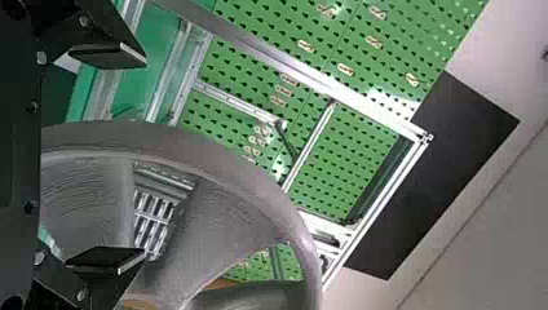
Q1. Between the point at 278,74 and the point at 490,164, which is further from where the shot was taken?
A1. point at 490,164

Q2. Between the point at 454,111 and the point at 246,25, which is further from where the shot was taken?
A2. point at 454,111

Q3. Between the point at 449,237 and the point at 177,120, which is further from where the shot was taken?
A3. point at 449,237

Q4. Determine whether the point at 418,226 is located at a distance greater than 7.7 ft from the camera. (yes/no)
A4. No.

